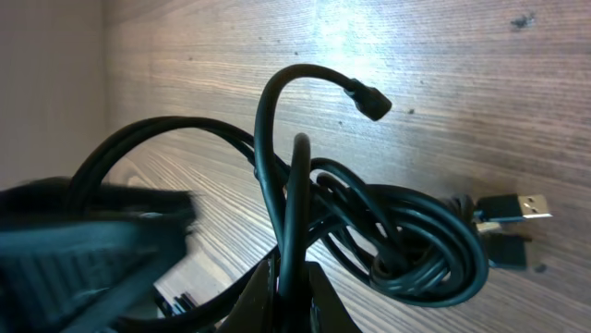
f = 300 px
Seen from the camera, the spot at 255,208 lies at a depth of 36.0 centimetres.
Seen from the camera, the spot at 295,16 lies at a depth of 28.8 centimetres.
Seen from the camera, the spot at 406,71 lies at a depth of 22.1 centimetres.
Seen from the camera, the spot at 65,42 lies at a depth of 62.7 centimetres.
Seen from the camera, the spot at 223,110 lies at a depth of 38.4 centimetres.
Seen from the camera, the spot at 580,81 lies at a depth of 16.0 centimetres.
